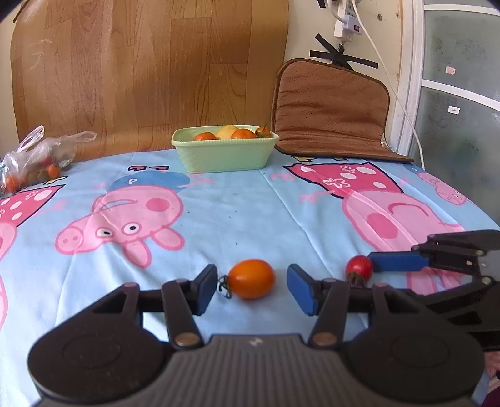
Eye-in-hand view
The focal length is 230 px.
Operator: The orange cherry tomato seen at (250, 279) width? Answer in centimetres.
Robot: 3.4 centimetres.
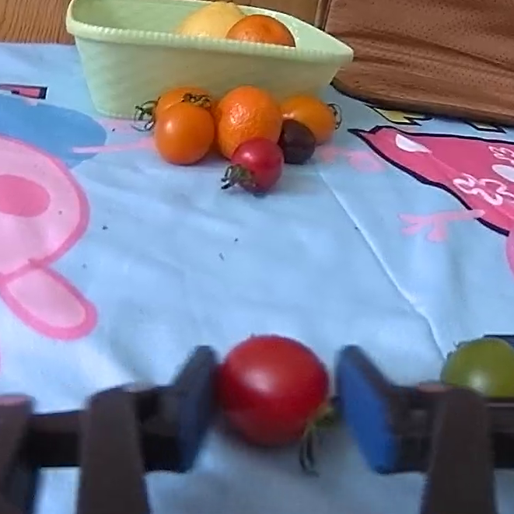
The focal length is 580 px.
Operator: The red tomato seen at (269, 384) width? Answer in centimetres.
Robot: 2.7 centimetres.
